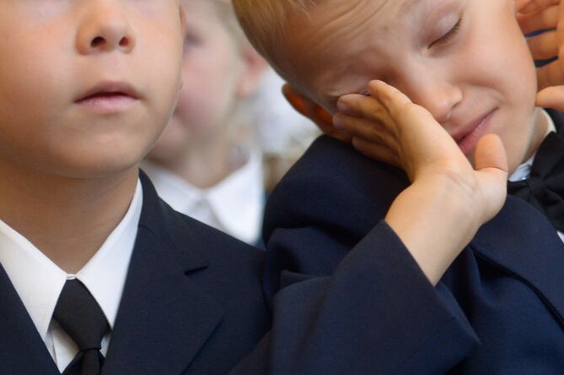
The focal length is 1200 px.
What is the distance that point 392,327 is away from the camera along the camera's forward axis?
3.90 feet

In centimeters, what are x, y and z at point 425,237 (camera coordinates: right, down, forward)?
(15, 5, 123)

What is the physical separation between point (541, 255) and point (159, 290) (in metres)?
0.43

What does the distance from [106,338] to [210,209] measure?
3.27ft

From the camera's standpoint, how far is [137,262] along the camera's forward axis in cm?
138

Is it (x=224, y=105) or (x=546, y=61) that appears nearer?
(x=546, y=61)

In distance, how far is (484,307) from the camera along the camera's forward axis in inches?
51.4

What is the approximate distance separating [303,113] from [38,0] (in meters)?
0.44

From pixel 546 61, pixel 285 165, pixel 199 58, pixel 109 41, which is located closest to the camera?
pixel 109 41

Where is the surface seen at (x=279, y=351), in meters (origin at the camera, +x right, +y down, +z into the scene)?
(0.00, 0.16, 1.19)

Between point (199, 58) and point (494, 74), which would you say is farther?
point (199, 58)

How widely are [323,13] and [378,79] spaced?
0.10 metres

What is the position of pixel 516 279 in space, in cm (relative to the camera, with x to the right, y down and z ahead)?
(26, 10, 132)

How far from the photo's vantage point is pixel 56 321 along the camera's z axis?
4.37 feet

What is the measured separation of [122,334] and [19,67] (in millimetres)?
305

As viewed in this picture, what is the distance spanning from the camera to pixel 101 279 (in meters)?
1.36

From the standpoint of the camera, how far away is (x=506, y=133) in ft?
4.58

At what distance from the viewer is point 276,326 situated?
47.9 inches

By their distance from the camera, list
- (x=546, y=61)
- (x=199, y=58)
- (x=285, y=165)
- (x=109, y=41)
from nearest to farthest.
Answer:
1. (x=109, y=41)
2. (x=546, y=61)
3. (x=199, y=58)
4. (x=285, y=165)

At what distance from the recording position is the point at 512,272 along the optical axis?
1319mm

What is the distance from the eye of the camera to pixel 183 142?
7.59ft

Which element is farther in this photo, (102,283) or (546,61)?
(546,61)

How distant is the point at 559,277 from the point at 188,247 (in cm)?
43
